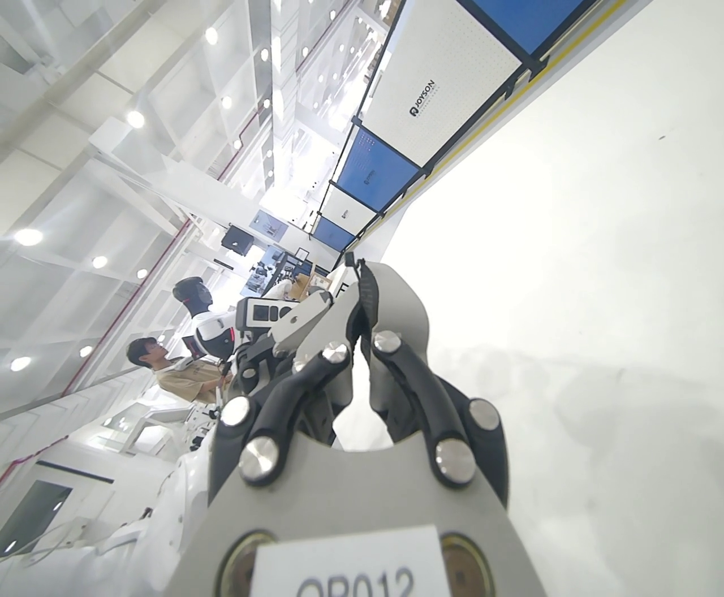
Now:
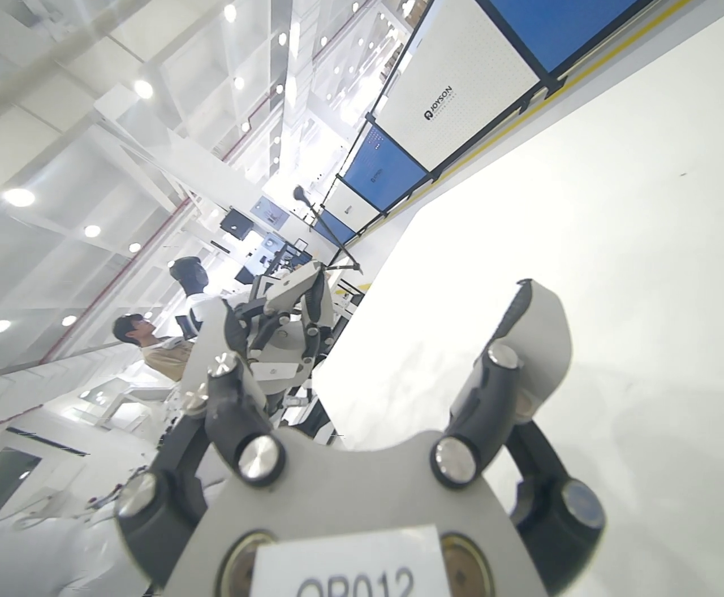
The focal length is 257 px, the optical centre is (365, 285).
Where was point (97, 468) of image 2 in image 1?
[126, 493]
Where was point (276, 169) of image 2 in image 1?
[272, 182]
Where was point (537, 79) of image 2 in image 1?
[519, 62]
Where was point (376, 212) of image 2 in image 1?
[373, 214]
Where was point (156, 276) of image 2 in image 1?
[165, 299]
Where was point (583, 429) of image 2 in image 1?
[577, 429]
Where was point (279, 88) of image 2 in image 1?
[266, 102]
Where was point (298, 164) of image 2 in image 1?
[293, 174]
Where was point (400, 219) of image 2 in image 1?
[396, 218]
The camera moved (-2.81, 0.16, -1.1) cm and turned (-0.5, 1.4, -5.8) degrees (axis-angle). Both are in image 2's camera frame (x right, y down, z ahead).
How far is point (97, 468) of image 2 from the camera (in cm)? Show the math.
Same point in image 1: (126, 493)
Lens distortion: too large to triangulate
Depth by eye: about 395.1 cm
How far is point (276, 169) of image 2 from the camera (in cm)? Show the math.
Same point in image 1: (272, 182)
Lens distortion: small
Without the rotation = (272, 182) rotated by (0.5, -1.4, 5.8) degrees = (276, 169)
Parallax in x = 276 - 276 = 0 px, too small to triangulate
Depth by eye: about 607.5 cm
